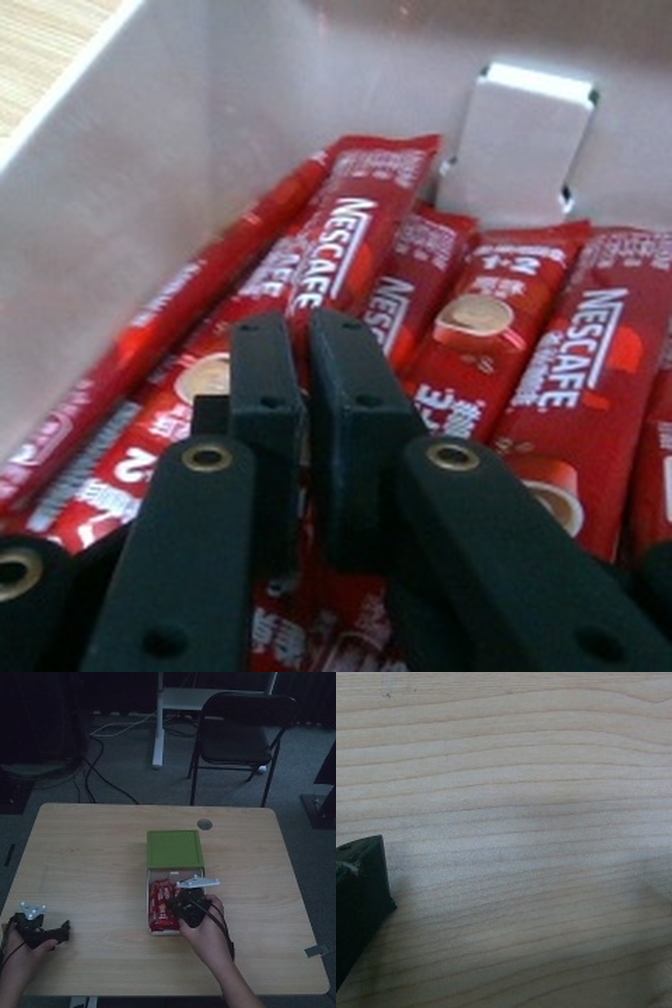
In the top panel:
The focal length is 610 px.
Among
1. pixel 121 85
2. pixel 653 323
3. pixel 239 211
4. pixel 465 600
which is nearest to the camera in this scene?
pixel 465 600

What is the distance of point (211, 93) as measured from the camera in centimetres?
13.5

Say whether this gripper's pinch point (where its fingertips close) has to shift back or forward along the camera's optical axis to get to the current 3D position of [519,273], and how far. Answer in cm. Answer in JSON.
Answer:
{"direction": "forward", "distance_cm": 3.8}

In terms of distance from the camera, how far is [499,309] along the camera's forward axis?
141 millimetres

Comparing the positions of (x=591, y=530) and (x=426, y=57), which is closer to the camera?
(x=591, y=530)

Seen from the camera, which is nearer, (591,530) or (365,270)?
(591,530)

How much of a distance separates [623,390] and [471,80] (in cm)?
8.0

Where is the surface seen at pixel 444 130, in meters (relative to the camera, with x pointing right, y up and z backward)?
(0.027, 0.054, -0.166)

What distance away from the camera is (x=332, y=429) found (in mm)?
81

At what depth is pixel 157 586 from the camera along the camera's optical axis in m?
0.051

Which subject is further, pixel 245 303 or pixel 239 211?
pixel 239 211

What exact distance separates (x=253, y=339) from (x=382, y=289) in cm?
6.4

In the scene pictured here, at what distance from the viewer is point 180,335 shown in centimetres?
13.1

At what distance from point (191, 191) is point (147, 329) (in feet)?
0.122

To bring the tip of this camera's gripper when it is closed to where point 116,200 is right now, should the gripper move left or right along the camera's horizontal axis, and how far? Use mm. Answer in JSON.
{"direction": "left", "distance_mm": 34}

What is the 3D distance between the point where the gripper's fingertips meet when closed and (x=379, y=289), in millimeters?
47

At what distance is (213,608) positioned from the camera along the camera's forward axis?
0.164 ft

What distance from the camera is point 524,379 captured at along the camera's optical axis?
0.416 ft

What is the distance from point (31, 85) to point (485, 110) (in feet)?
0.719

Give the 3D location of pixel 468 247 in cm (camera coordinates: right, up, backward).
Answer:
(3.5, 2.4, -17.1)

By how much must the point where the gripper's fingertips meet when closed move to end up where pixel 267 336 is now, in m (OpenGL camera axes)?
(-0.001, 0.006, 0.017)

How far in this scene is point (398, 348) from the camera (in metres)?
0.135

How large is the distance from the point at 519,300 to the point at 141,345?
0.083 metres

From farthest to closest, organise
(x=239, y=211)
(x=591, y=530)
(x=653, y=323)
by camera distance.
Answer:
(x=239, y=211) > (x=653, y=323) > (x=591, y=530)

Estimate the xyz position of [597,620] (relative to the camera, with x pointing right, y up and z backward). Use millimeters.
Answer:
(21, -23, -53)

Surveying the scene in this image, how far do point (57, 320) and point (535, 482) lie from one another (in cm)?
9.0

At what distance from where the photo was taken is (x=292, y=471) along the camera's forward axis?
0.080 meters
